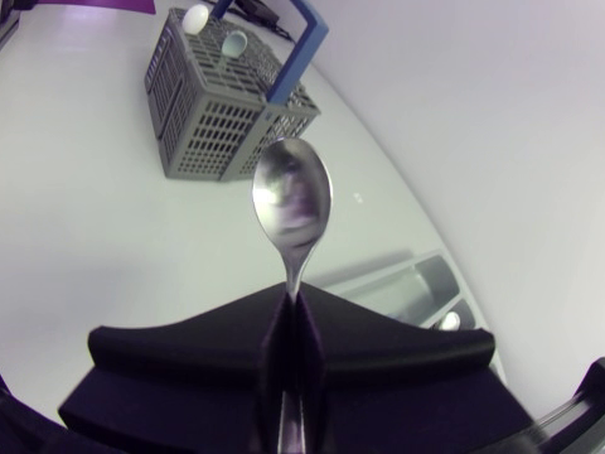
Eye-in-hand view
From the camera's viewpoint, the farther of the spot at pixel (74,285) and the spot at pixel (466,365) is the spot at pixel (74,285).
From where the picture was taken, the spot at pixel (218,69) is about 234 millimeters away.
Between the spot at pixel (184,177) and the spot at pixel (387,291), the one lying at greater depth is the spot at pixel (387,291).
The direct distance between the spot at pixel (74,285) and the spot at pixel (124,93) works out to 272 millimeters.
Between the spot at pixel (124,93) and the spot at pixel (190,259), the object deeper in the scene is the spot at pixel (124,93).
